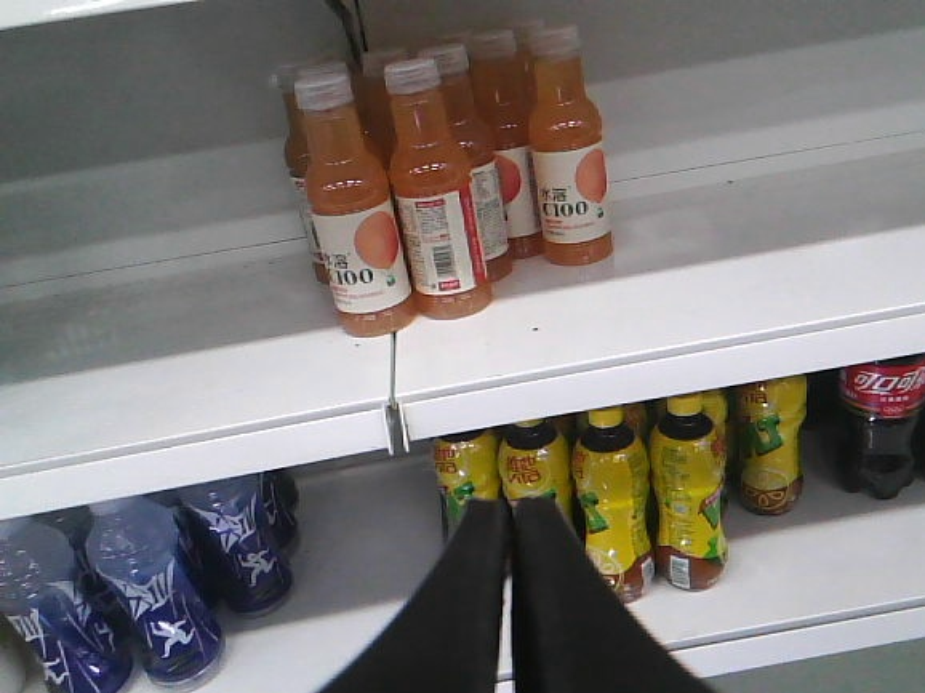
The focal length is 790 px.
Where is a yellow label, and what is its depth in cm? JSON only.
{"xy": [468, 463], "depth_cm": 72.7}
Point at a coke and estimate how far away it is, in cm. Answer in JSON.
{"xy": [884, 391], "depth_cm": 75.6}
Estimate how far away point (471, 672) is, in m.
0.07
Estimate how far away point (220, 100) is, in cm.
77.1
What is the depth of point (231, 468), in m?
0.55
